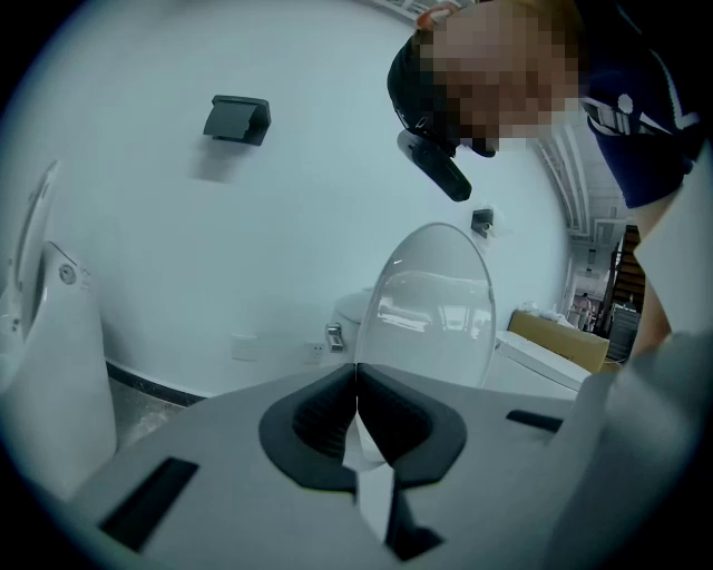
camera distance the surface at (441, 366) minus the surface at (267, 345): -200 mm
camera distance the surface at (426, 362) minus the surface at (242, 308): -172 mm
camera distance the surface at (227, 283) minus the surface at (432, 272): 145 mm
